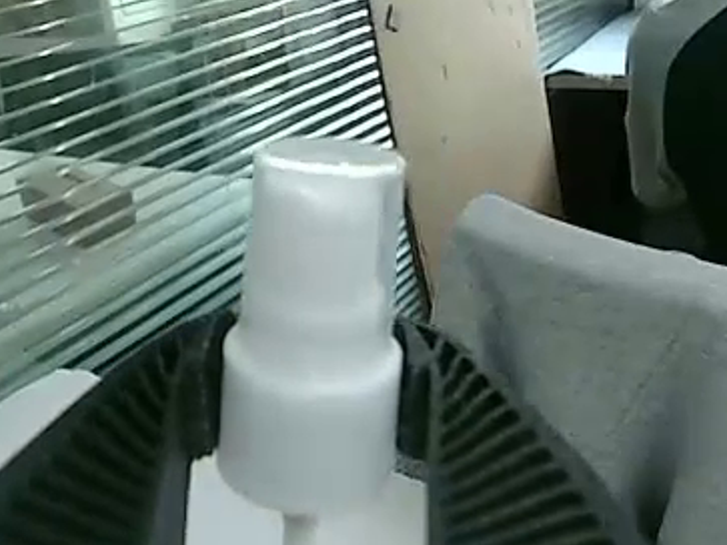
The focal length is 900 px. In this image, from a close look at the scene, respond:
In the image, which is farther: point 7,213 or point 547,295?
point 7,213

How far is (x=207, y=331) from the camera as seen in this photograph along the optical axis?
5.08 inches

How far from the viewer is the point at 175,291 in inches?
40.88

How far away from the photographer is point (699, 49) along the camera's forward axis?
81.6 cm

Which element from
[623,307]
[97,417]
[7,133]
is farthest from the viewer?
[7,133]

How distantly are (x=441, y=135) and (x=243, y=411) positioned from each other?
117.7cm

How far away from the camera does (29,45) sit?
2.775 feet

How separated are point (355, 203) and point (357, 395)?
27 mm

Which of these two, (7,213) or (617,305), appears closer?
(617,305)

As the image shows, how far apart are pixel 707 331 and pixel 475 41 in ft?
3.019

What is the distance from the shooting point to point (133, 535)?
90 mm

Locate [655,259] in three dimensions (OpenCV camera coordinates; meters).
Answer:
(0.168, -0.008, 0.528)

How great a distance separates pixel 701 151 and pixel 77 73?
61.4cm

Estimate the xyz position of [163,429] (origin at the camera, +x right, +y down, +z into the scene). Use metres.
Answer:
(-0.023, 0.018, 0.106)

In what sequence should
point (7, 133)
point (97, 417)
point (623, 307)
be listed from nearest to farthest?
1. point (97, 417)
2. point (623, 307)
3. point (7, 133)

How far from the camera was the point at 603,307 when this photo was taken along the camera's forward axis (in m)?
0.545

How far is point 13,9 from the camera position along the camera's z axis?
826mm

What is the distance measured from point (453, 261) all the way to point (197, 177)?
0.525 metres

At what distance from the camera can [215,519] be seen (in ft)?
2.141

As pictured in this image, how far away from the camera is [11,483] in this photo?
0.094 meters

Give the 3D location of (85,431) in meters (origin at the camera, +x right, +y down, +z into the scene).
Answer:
(-0.032, 0.018, 0.103)

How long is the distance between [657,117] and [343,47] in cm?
50.9

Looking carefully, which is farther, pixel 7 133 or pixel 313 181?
pixel 7 133
